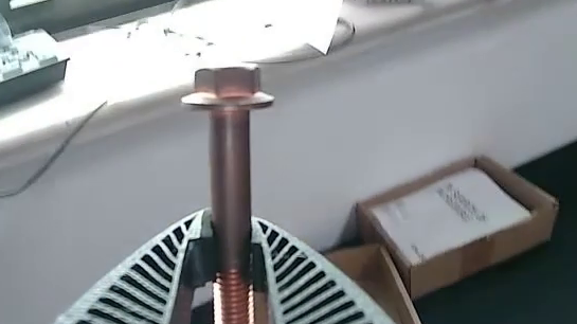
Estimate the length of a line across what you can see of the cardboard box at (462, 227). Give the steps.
True size ≈ 13.3 cm
Edge pixels: (437, 169), (480, 269)
Apparent size = √((480 - 437)² + (269 - 169)²) = 109 px
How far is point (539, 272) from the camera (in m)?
0.52
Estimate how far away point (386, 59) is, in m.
0.49
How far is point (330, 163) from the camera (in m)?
0.53
